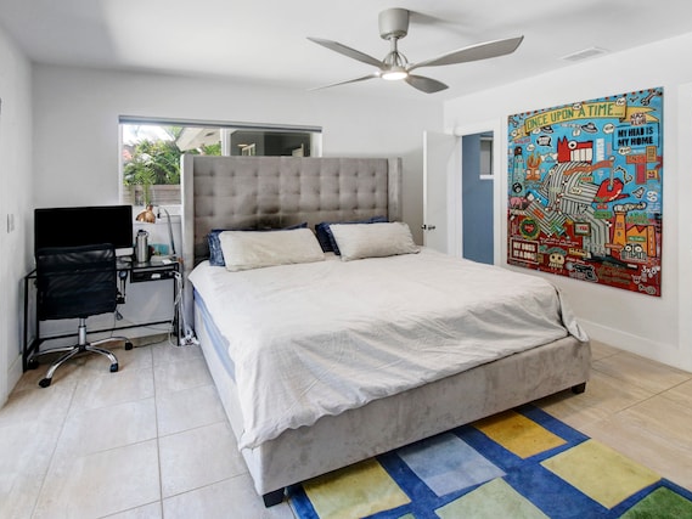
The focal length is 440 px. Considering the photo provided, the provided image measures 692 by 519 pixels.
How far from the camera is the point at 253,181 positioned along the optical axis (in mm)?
4148

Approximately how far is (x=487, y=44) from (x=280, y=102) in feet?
8.00

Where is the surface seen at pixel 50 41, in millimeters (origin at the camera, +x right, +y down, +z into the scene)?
(-2073, -1527, 2979)

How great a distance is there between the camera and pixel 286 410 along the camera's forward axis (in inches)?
69.4

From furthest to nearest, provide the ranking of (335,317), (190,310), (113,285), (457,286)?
(190,310) > (113,285) > (457,286) > (335,317)

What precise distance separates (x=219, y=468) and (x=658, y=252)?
3405mm

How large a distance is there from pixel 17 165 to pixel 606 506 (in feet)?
13.1

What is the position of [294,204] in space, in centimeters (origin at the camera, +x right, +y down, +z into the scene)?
(-51, -55, 434)

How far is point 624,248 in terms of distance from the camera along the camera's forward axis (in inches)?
141

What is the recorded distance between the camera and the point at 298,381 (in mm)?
1836

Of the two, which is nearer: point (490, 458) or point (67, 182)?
point (490, 458)

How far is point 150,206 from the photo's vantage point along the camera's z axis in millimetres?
3841

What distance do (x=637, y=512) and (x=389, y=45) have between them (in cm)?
308

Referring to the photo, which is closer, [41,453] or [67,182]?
[41,453]

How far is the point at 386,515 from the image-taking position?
1.79 m

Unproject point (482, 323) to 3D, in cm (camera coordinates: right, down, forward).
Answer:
(74, 35, 240)

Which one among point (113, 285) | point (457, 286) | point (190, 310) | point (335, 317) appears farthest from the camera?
point (190, 310)

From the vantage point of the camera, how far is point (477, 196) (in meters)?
5.94

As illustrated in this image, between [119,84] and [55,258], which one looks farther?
[119,84]

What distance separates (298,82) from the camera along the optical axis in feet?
13.6

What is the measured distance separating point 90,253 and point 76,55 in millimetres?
1524

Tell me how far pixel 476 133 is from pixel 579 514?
398 centimetres

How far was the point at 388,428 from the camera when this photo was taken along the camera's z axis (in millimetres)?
2084
